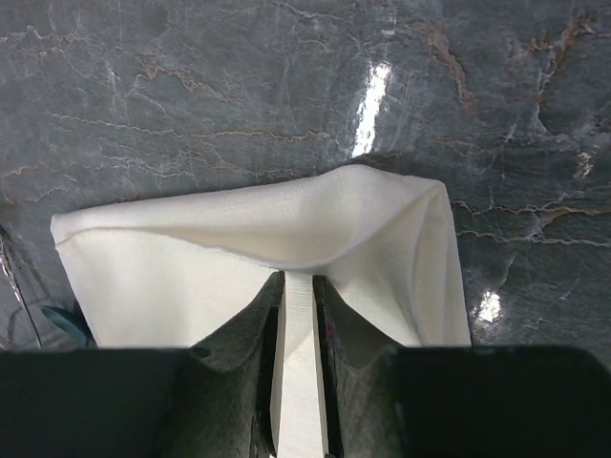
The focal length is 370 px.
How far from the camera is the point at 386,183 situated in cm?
13.2

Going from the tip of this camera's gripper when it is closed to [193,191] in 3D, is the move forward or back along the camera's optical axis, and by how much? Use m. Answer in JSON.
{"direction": "forward", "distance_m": 0.035}

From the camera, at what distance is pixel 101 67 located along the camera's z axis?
0.601 feet

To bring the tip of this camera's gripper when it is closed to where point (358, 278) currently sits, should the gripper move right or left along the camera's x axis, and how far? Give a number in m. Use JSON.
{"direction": "right", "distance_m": 0.024}

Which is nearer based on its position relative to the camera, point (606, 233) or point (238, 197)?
point (606, 233)

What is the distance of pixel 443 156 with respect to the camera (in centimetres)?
12.0

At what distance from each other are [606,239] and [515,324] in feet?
0.133

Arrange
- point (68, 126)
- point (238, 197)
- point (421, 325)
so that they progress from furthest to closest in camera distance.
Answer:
point (68, 126) > point (238, 197) > point (421, 325)

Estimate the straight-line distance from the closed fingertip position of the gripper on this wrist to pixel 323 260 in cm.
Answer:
1.4

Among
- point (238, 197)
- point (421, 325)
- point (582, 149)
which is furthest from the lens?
point (238, 197)

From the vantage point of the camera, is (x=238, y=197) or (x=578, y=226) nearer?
(x=578, y=226)

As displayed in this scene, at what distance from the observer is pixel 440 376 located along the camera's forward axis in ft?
0.108

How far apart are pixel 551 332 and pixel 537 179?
5.3 cm

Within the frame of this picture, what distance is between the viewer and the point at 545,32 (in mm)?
96

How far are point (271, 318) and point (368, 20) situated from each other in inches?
3.73

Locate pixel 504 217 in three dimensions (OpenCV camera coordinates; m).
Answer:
(0.064, -0.004, 0.118)

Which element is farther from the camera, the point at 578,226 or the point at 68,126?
the point at 68,126

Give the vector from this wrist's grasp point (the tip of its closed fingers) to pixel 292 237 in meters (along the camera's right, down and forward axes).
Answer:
(-0.003, -0.018, 0.009)

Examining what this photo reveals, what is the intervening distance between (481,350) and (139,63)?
18.5 cm

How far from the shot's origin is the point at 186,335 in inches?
9.16

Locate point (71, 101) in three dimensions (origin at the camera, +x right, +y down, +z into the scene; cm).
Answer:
(-13.0, -7.2, 20.6)

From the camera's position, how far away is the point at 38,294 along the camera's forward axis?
1.116ft

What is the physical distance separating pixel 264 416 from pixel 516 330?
101mm

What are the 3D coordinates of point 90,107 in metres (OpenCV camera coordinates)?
(-0.115, -0.066, 0.200)

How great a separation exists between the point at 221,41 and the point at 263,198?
6.4cm

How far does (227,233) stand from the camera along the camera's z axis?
0.577 feet

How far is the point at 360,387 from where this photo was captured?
47 millimetres
